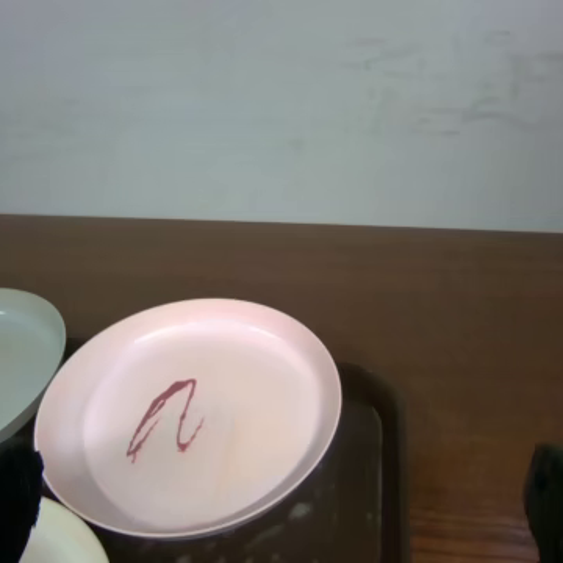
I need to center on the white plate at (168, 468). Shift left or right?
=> left
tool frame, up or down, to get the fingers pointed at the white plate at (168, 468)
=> down
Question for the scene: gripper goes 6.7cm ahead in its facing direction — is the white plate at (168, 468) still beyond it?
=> yes
